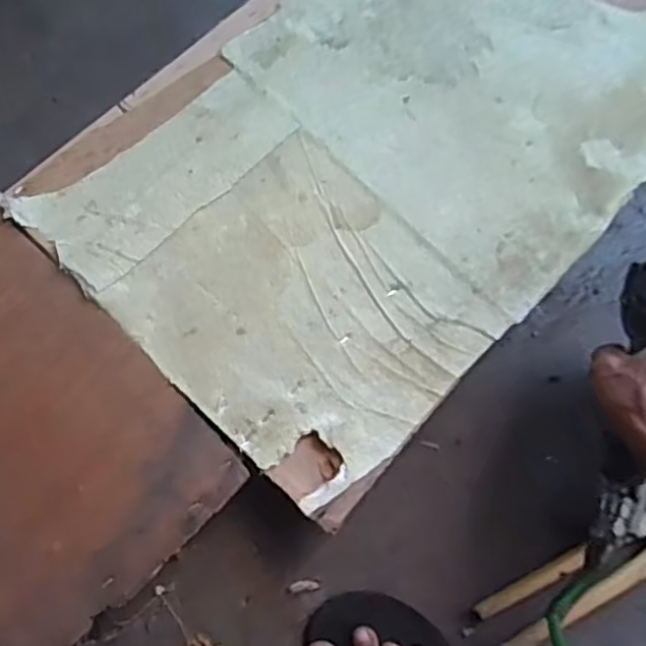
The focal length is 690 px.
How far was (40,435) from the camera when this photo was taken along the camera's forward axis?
20.32 inches

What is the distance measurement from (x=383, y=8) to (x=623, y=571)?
56.9 cm

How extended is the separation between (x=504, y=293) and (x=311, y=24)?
32.5 cm

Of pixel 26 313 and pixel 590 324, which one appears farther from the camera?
pixel 590 324

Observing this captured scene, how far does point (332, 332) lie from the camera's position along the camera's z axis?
61.4 centimetres

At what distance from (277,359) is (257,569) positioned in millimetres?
175

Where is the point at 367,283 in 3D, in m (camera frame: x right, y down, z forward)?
(0.033, -0.036, 0.636)

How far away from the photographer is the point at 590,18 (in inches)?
30.97

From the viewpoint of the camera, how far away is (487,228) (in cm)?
68.2

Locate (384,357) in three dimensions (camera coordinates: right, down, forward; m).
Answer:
(0.046, 0.028, 0.620)

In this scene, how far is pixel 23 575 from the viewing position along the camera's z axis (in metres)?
0.490

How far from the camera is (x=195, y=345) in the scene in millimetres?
577

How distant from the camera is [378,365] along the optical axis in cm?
61.6

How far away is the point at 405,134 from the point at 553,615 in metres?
0.423

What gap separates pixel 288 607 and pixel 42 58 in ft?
1.930

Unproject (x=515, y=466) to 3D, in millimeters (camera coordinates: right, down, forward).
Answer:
(161, 126, 676)

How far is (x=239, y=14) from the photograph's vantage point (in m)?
0.693

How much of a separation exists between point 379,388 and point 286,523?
0.456ft

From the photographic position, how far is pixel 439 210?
67.8 cm
